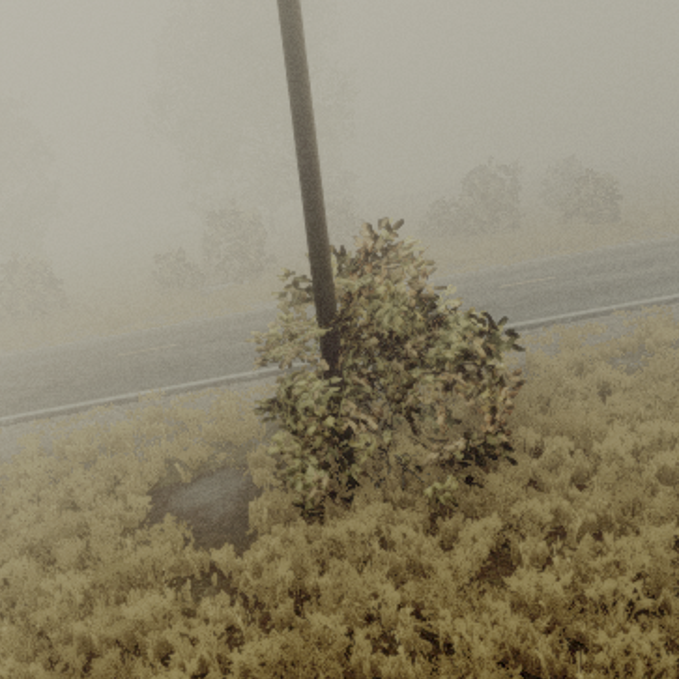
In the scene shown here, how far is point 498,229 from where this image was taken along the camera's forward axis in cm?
3067

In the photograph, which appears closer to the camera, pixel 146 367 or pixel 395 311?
pixel 395 311

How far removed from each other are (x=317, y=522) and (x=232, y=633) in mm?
1795

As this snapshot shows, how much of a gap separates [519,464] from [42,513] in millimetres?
7252

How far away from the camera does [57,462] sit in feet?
35.1

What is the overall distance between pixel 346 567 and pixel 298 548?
0.61 meters

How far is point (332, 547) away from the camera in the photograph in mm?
7626

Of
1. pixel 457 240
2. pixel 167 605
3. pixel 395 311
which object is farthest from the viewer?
pixel 457 240

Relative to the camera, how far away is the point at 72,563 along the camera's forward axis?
7.38 m

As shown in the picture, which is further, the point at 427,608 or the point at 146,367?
the point at 146,367

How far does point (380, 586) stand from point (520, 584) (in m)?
1.40

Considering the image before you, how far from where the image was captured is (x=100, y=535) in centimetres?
786

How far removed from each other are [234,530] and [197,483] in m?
1.81

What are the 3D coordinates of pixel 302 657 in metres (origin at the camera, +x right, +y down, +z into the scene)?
(-0.35, 2.91, 5.23)

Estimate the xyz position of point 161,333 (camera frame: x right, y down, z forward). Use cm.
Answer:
(-588, -14, 1910)

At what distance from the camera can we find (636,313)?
1563 cm

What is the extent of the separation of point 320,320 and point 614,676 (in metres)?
4.80

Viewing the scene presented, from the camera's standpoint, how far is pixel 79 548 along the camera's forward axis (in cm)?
746

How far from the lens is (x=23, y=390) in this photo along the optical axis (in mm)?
14759

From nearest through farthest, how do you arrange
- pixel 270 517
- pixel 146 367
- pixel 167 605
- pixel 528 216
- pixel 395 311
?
pixel 167 605, pixel 395 311, pixel 270 517, pixel 146 367, pixel 528 216

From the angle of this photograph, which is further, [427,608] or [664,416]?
[664,416]

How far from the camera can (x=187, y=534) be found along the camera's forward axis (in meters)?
7.66

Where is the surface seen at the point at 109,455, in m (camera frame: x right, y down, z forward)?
(-4.09, 2.06, 10.02)
